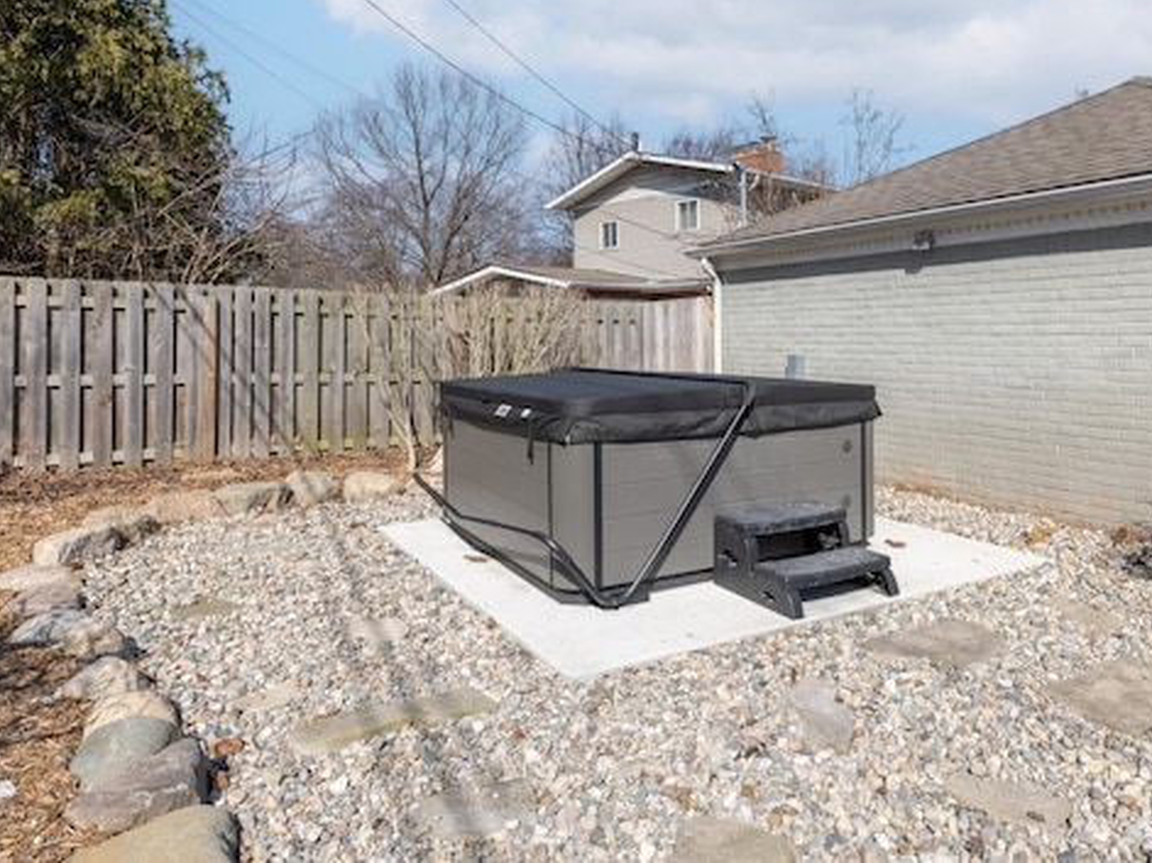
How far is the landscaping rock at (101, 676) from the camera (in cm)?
322.1
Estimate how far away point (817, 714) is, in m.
3.07
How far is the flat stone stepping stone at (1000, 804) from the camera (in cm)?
258.4
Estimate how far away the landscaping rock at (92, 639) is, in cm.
367.4
